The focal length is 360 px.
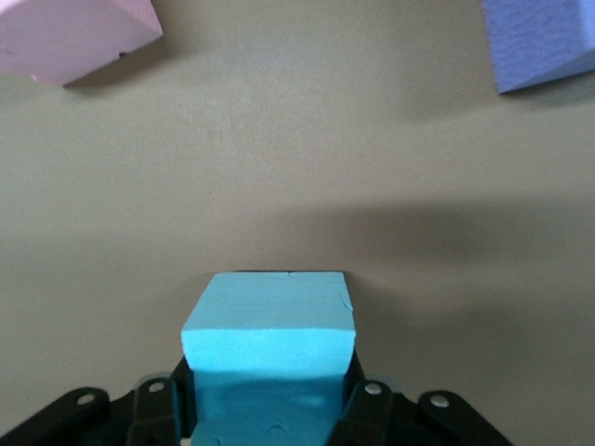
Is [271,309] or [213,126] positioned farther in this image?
[213,126]

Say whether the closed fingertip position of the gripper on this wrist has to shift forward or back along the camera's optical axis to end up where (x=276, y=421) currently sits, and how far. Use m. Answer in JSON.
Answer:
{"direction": "back", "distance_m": 0.036}

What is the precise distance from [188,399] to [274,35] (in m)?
0.166

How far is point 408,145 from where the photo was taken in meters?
0.175

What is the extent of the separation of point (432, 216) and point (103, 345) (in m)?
0.203

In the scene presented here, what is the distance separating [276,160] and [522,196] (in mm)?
120

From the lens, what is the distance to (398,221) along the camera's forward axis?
0.180m

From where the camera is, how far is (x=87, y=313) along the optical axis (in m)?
0.215

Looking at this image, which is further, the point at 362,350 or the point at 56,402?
the point at 362,350

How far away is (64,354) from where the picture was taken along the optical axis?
0.726 feet

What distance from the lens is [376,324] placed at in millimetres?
189

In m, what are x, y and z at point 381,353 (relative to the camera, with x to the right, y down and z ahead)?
(0.043, 0.069, 0.190)

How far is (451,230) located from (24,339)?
26.1 cm

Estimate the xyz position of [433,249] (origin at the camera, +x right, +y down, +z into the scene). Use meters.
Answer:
(0.067, 0.012, 0.179)

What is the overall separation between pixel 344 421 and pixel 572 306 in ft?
0.474

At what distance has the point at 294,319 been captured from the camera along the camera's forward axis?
0.128m

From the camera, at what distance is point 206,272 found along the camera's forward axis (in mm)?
200

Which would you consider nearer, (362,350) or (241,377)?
(241,377)

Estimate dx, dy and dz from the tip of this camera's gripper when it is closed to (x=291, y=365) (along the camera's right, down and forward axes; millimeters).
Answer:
(8, -11, -40)

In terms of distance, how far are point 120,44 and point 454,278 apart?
203mm

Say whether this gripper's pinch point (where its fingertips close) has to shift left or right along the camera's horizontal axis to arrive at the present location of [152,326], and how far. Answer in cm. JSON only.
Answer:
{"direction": "left", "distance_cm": 7.6}

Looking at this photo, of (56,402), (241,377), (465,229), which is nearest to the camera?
(56,402)

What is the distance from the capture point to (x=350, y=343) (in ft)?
0.399

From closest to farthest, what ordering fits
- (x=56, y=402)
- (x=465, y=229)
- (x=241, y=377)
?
(x=56, y=402)
(x=241, y=377)
(x=465, y=229)

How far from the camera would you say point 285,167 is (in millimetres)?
186

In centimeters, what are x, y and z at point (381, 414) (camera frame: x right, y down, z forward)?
(2.3, 5.4, 10.1)

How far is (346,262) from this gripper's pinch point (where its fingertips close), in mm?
58
